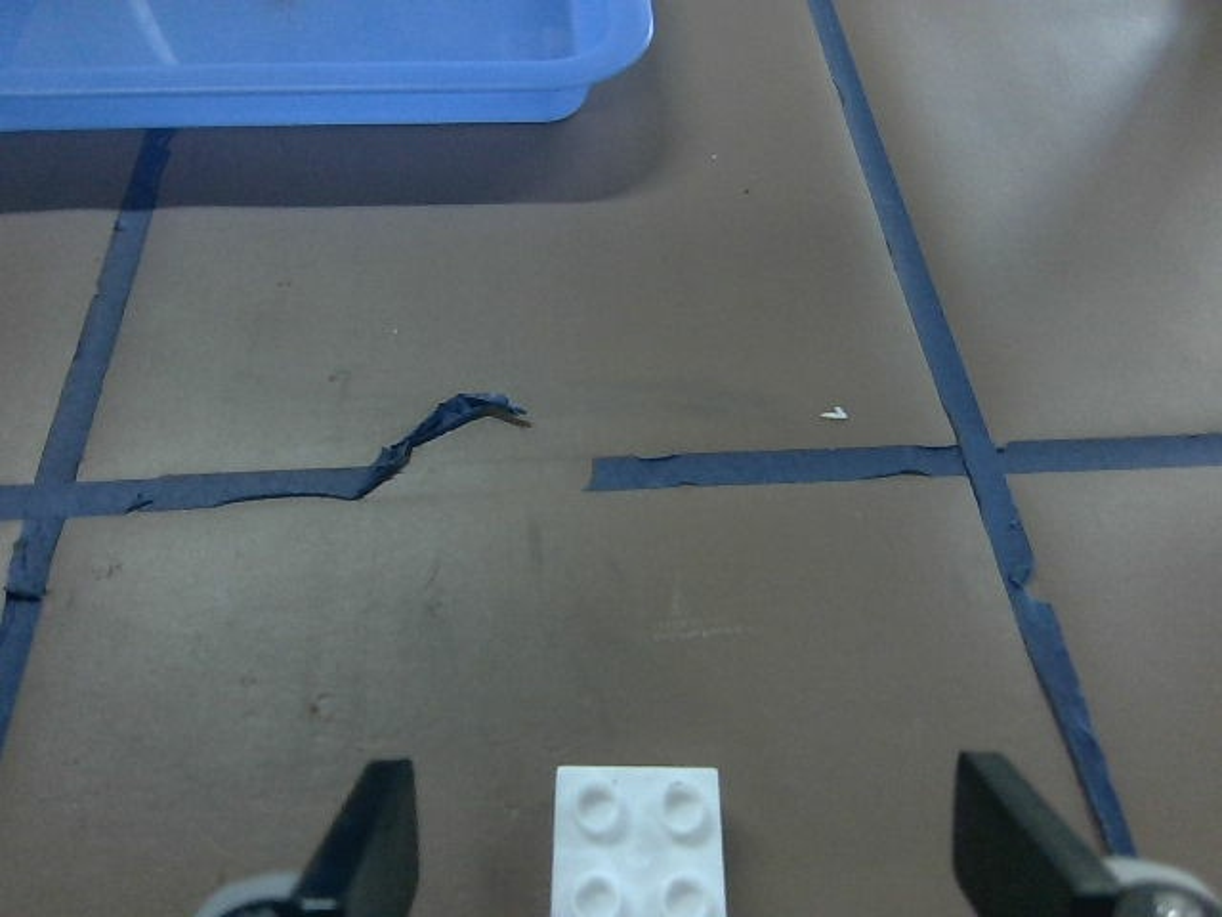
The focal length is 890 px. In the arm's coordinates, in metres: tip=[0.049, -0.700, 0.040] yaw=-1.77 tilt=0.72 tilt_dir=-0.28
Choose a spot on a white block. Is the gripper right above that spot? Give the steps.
White block: pixel (638, 830)
Going straight down, the gripper lands at: (674, 792)
Offset right in the image ≈ -0.007 m
Offset up in the image ≈ -0.006 m
Image right, in the arm's axes = (cos(yaw), sin(yaw)) = (cos(-1.77), sin(-1.77)) = (-0.198, -0.980)
Image up, in the arm's axes = (-sin(yaw), cos(yaw)) = (0.980, -0.198)
Move = offset right · image right + offset up · image up = -0.007 · (-0.198, -0.980) + (-0.006) · (0.980, -0.198) = (-0.004, 0.008) m
Goal = tip + move = (0.049, -0.700) + (-0.004, 0.008) = (0.045, -0.692) m
Distance to move = √((-0.004)² + 0.008²) = 0.009 m
Lined up (within 0.02 m)? 0.009 < 0.02, so yes
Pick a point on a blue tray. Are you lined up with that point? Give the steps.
Blue tray: pixel (329, 75)
Going straight down, the gripper lands at: (674, 792)
Offset right in the image ≈ -0.094 m
Offset up in the image ≈ 0.198 m
Image right, in the arm's axes = (cos(yaw), sin(yaw)) = (cos(-1.77), sin(-1.77)) = (-0.198, -0.980)
Image up, in the arm's axes = (-sin(yaw), cos(yaw)) = (0.980, -0.198)
Move = offset right · image right + offset up · image up = -0.094 · (-0.198, -0.980) + 0.198 · (0.980, -0.198) = (0.213, 0.053) m
Goal = tip + move = (0.049, -0.700) + (0.213, 0.053) = (0.262, -0.647) m
Distance to move = √(0.213² + 0.053²) = 0.219 m
Lined up (within 0.02 m)? 0.219 ≥ 0.02, so no
